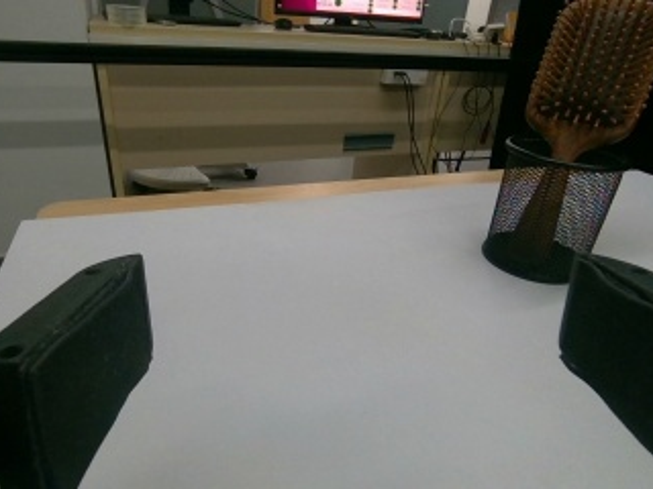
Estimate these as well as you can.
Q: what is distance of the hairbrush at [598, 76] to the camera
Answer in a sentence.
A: Its depth is about 349 millimetres.
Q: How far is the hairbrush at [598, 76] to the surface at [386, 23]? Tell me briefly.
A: ~1671 millimetres
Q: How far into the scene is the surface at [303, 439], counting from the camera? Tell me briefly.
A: 209 millimetres from the camera.
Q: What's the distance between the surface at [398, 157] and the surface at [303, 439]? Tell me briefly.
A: 1633 millimetres or so.
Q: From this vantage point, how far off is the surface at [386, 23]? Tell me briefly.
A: Approximately 1827 millimetres.
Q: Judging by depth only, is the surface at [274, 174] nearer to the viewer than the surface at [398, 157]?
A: No.
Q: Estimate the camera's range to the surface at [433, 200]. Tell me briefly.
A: 508 millimetres or so.
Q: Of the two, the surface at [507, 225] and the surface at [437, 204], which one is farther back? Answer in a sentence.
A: That would be the surface at [437, 204].
